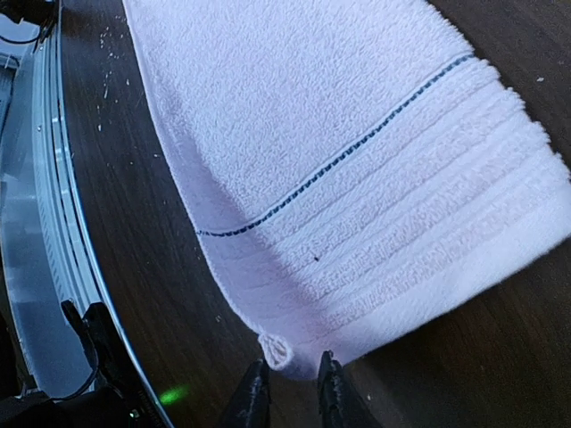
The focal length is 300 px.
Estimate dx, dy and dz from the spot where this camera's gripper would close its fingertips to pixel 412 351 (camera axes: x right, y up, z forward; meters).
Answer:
(0.050, -0.004, 0.019)

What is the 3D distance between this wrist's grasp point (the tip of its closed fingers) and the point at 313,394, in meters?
0.05

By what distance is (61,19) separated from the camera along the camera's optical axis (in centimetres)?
38.7

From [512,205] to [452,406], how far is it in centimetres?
8.8

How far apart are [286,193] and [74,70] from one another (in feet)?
1.18

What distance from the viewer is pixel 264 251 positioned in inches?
5.57

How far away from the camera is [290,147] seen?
0.14 meters

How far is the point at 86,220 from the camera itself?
238 millimetres

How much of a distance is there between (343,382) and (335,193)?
0.07 metres

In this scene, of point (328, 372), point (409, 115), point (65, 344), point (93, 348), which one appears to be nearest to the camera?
point (328, 372)

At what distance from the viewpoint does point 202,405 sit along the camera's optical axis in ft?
0.54

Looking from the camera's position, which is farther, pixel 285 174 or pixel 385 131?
pixel 285 174

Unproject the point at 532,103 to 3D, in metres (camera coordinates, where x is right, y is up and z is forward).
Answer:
(0.097, 0.043, 0.088)

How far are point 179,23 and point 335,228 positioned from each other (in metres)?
0.18

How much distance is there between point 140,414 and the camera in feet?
0.59

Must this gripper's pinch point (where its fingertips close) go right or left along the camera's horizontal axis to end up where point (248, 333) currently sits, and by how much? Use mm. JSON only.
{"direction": "left", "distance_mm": 23}

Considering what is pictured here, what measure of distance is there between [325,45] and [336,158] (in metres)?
0.06

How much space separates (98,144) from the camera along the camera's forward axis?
9.13 inches

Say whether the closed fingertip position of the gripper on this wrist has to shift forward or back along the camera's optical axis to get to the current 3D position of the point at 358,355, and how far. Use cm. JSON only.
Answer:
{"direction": "forward", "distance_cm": 2.3}

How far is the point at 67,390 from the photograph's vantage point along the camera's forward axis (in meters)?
0.23

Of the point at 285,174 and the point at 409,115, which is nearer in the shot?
the point at 409,115

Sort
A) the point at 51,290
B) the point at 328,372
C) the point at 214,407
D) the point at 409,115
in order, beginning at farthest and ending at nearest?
the point at 51,290 → the point at 214,407 → the point at 409,115 → the point at 328,372

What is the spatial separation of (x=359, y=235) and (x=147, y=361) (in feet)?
0.61

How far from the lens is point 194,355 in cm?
16.8

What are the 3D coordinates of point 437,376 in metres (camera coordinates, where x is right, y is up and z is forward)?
(0.063, -0.070, 0.105)

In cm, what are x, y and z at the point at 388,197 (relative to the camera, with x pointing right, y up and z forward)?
(3.8, 0.6, 11.4)

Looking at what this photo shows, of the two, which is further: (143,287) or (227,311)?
(143,287)
